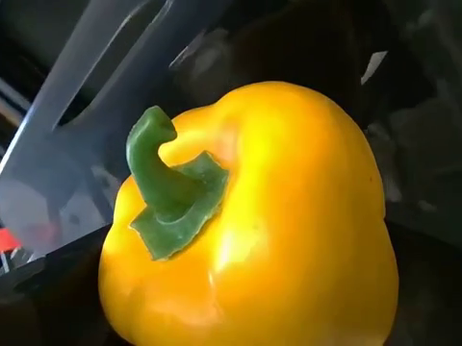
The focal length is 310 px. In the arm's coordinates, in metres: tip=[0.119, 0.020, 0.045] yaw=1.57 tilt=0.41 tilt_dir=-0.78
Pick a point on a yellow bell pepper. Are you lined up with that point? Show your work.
Yellow bell pepper: at (245, 215)
Going straight down, the gripper lands at: (277, 152)
Gap right in the image: about 0.004 m
Gap up in the image: about 0.037 m (measured parallel to the ground, though from here the point appears below the landing spot)
Image right, in the arm's axes = (cos(yaw), sin(yaw)) = (cos(1.57), sin(1.57)) = (0.001, 1.000)
Image up, in the arm's axes = (-sin(yaw), cos(yaw)) = (-1.000, 0.001)
Move = gap right * image right + gap up * image up = 0.004 * (0.001, 1.000) + 0.037 * (-1.000, 0.001) = (-0.037, 0.004) m
Goal = tip + move = (0.119, 0.020) + (-0.037, 0.004) = (0.082, 0.024) m
Distance to move = sqrt((-0.037)^2 + 0.004^2) = 0.037 m
Lined up (within 0.02 m)? 0.037 >= 0.02, so no
